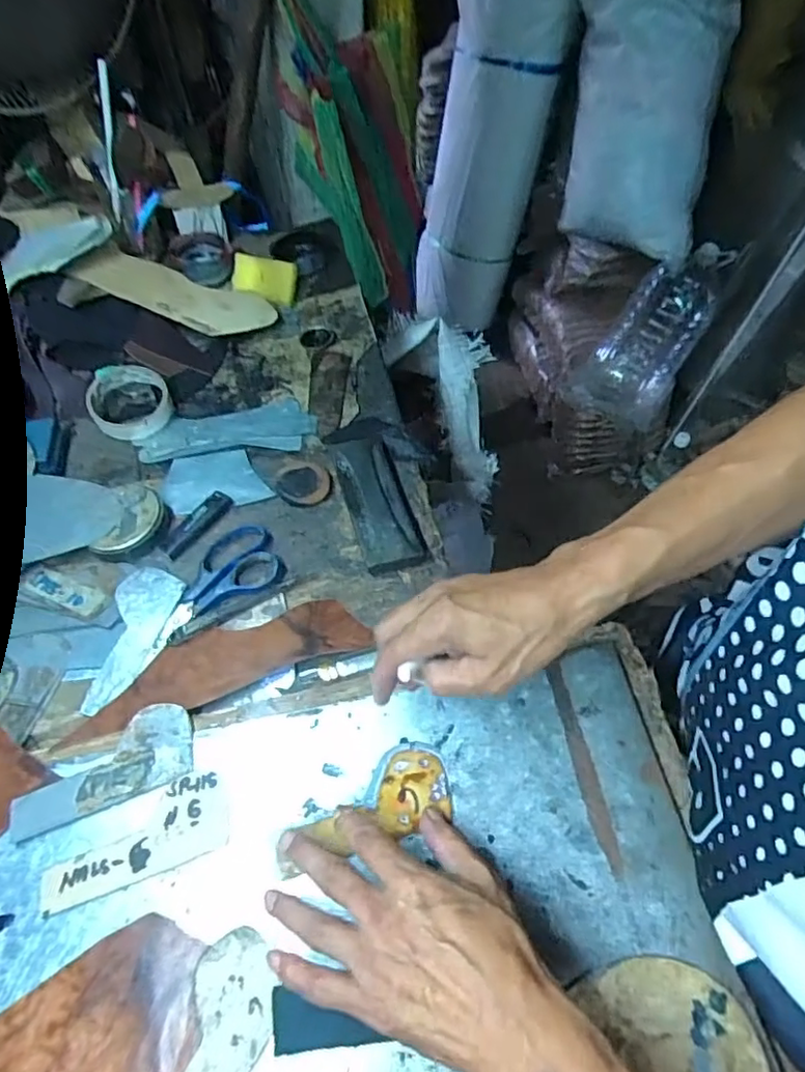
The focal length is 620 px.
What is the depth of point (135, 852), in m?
0.415
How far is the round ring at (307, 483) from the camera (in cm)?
60.7
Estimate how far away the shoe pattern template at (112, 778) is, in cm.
44.5
